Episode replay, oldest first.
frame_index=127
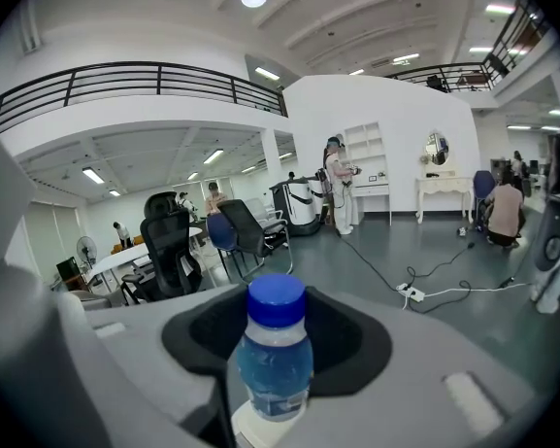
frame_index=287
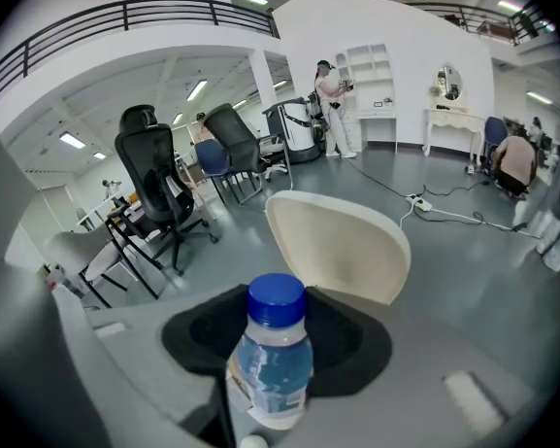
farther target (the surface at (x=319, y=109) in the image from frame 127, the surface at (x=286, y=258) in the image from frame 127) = The surface at (x=319, y=109) in the image from frame 127.
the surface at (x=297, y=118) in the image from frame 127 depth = 3.29 m.
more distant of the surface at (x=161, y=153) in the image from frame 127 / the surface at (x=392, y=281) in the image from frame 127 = The surface at (x=161, y=153) in the image from frame 127.
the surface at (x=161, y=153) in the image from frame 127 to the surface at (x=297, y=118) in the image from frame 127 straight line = 3.69 m.
